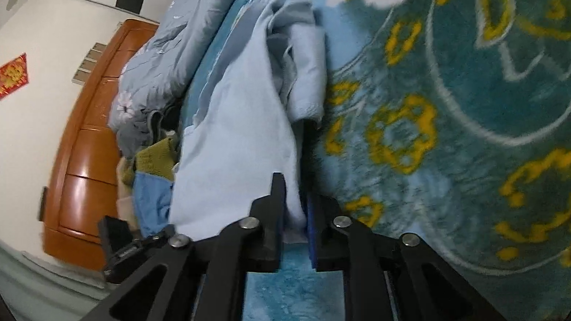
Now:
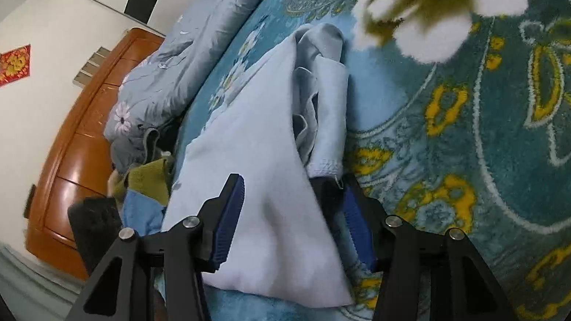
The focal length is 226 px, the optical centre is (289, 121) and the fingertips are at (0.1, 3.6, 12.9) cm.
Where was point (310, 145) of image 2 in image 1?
[292, 94]
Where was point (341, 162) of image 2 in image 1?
[321, 105]
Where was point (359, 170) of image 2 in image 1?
[333, 102]
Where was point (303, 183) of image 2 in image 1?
[287, 131]
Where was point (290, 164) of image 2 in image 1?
[276, 119]
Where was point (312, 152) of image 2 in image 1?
[294, 99]
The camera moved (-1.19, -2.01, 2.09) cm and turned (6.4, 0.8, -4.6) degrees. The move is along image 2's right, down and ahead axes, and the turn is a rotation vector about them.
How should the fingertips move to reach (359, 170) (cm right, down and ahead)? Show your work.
In image 1: (333, 102)
Lens distortion: too large to triangulate
Depth ~ 11.6 cm
Right of the camera ~ 3.8 cm
Down from the camera ~ 2.7 cm
From the fingertips = (right, down, depth) - fingertips = (3.8, 2.7, 11.6) - (0.1, 3.6, 12.9) = (3.7, -0.9, -1.3) cm
Would the fingertips close on that exact spot? maybe
